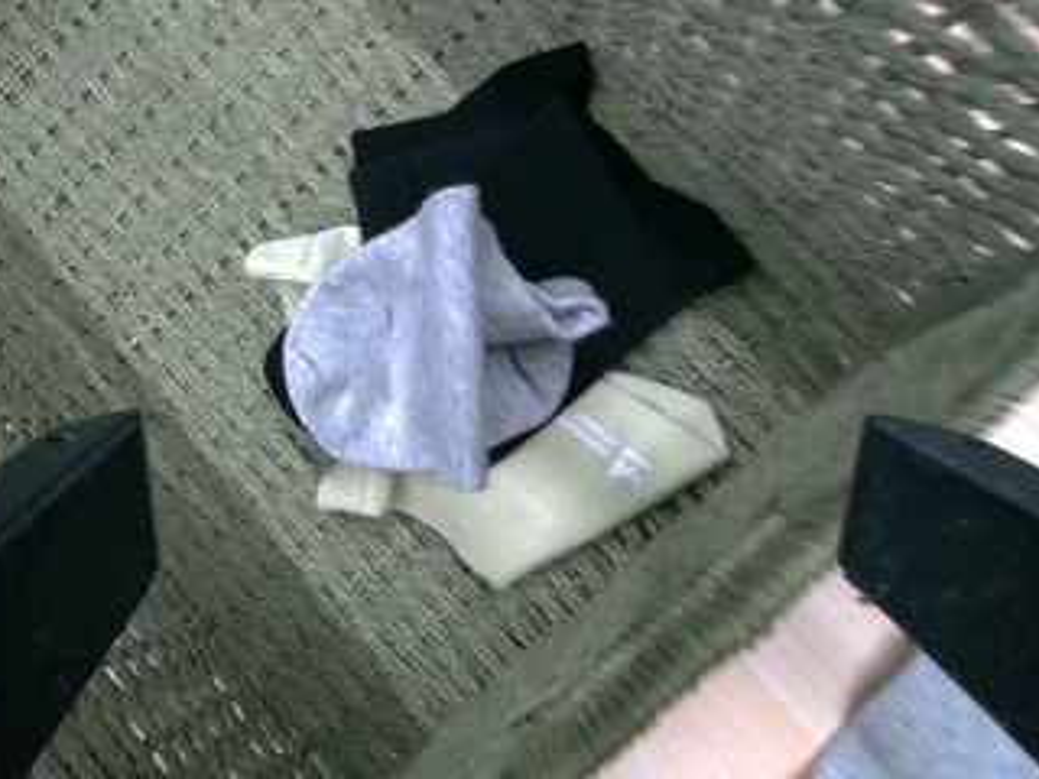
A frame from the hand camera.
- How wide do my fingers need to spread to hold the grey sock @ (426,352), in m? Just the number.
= 0.079
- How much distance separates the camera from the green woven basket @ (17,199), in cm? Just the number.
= 29.1
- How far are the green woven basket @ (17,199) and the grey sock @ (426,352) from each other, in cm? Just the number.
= 21.1
